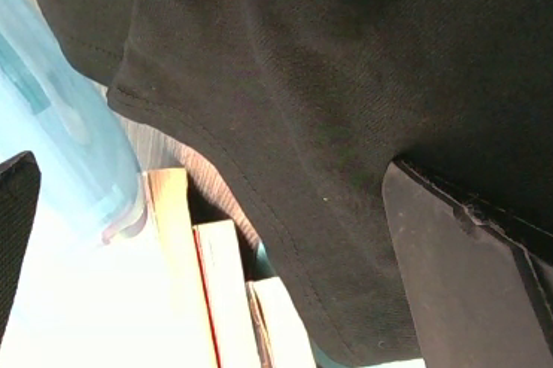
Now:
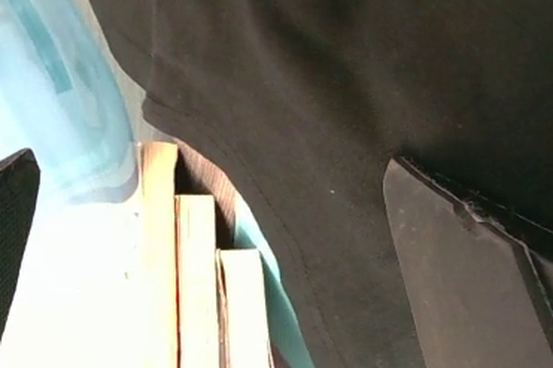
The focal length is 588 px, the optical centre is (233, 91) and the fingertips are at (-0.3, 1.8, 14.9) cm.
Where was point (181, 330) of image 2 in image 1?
[222, 367]
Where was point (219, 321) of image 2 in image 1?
[261, 354]
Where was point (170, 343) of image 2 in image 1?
out of view
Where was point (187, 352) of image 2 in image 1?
out of view
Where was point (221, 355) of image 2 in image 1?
out of view
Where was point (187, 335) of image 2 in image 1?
out of view
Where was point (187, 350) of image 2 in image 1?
out of view
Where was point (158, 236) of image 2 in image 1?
[179, 263]
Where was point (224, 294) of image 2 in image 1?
[264, 327]
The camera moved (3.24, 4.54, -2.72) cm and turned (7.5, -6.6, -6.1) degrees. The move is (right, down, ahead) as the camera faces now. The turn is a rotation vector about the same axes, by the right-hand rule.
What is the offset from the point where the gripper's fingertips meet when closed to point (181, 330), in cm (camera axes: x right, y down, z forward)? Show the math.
Same point in image 1: (222, 367)
Lens distortion: small
Without the rotation = (222, 367) rotated by (-7.5, 6.6, 6.1) degrees = (256, 469)
Disparity in y = 469 − 330 = 139 px
Pixels from centre = 469 − 91 = 378 px
Depth = (focal length × move down − pixels from centre × move ahead) ÷ disparity = (588 × 4.54 − 378 × (-2.72)) ÷ 139 = (2669.52 − (-1028.16)) ÷ 139 = 3697.68 ÷ 139 = 26.6 cm
Right of the camera = (x − centre x) × depth ÷ focal length = (181 − 233) × 26.6 ÷ 588 = -2.4 cm
Down from the camera = (y − centre y) × depth ÷ focal length = (330 − 91) × 26.6 ÷ 588 = 10.8 cm
Offset = (right, down, depth) − fingertips = (-2.4, 10.8, 26.6) − (-0.3, 1.8, 14.9) = (-2.1, 9.0, 11.7) cm
Is that point where the fingertips would close? no
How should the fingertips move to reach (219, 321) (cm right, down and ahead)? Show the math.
Same point in image 1: (261, 354)
Lens distortion: small
Without the rotation = (261, 354) rotated by (-7.5, 6.6, 6.1) degrees = (299, 461)
Disparity in y = 461 − 321 = 140 px
Pixels from centre = 461 − 91 = 370 px
Depth = (focal length × move down − pixels from centre × move ahead) ÷ disparity = (588 × 4.54 − 370 × (-2.72)) ÷ 140 = (2669.52 − (-1006.4)) ÷ 140 = 3675.92 ÷ 140 = 26.3 cm
Right of the camera = (x − centre x) × depth ÷ focal length = (219 − 233) × 26.3 ÷ 588 = -0.6 cm
Down from the camera = (y − centre y) × depth ÷ focal length = (321 − 91) × 26.3 ÷ 588 = 10.3 cm
Offset = (right, down, depth) − fingertips = (-0.6, 10.3, 26.3) − (-0.3, 1.8, 14.9) = (-0.3, 8.5, 11.4) cm
Is that point where the fingertips would close? no
